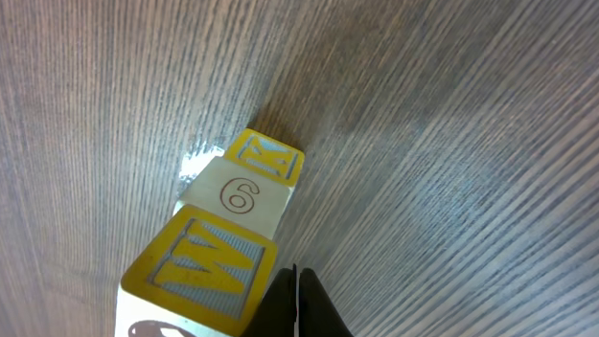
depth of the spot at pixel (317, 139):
13.8 cm
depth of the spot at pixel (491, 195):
13.8 cm
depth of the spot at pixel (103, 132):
15.7 cm
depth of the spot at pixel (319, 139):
13.8 cm
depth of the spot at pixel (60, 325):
27.7 cm
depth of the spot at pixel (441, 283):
17.0 cm
